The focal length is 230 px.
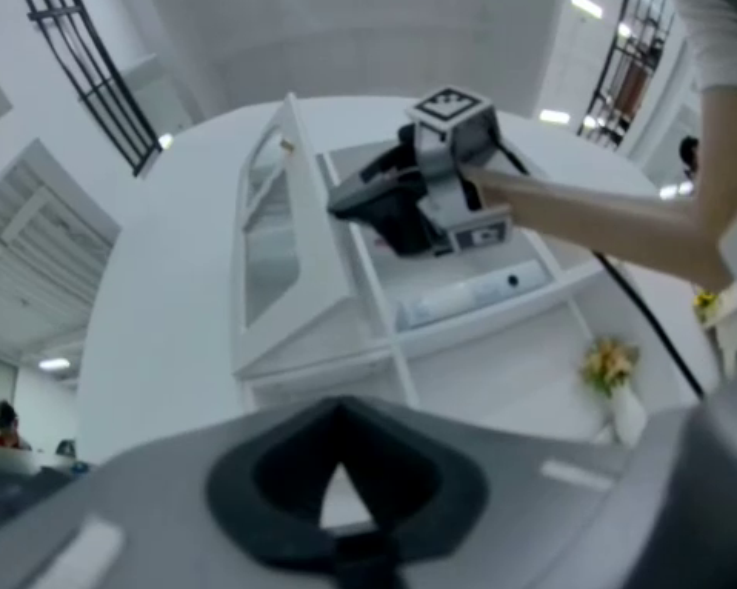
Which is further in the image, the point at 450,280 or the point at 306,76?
the point at 306,76

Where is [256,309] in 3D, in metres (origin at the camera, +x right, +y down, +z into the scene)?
(-0.212, 0.031, 0.407)

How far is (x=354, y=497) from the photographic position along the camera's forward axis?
1.452 feet

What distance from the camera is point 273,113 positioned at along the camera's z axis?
4.887ft

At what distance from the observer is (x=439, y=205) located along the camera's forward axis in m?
0.188

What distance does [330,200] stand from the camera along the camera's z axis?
0.241 metres

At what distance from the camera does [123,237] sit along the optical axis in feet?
2.940

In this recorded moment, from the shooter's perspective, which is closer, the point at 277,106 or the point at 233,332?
the point at 233,332

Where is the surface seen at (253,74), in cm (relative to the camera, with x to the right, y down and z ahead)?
(-184.5, -376.5, 269.0)

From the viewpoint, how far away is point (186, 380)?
57.0cm

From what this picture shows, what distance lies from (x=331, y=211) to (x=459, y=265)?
602 mm

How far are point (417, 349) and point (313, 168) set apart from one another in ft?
1.357

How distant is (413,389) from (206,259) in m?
0.873

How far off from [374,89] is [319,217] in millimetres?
5013

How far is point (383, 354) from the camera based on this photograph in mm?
391

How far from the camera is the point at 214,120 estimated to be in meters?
1.588

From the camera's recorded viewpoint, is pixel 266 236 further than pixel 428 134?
Yes

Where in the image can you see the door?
(280, 234)
